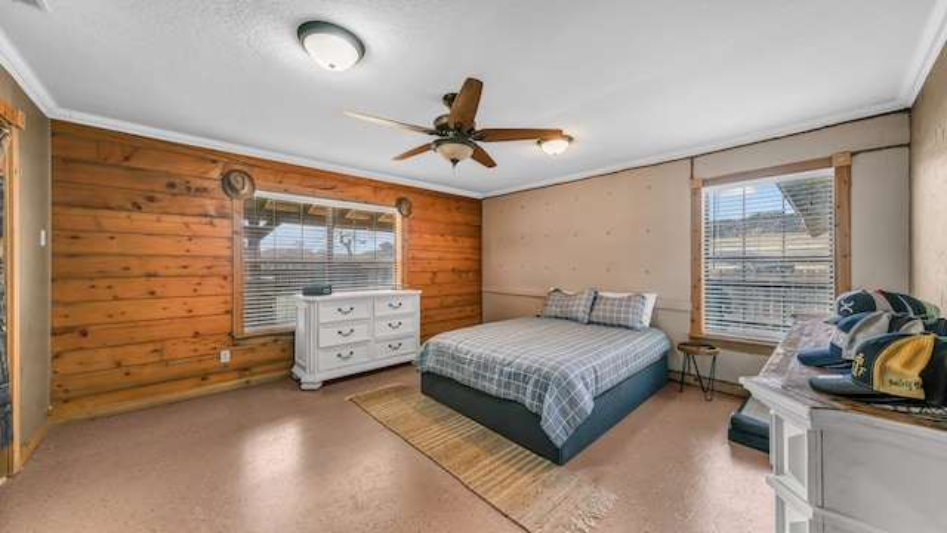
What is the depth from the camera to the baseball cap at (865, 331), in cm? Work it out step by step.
Edges: (799, 362), (907, 315)
Actual size across the line of sight ≈ 35.4 cm
Apparent size = √((907 - 799)² + (362 - 315)²) = 118 px
Focal length ≈ 350 px
Depth = focal length × actual size / apparent size = 350 × 35.4 / 118 = 105.0 cm
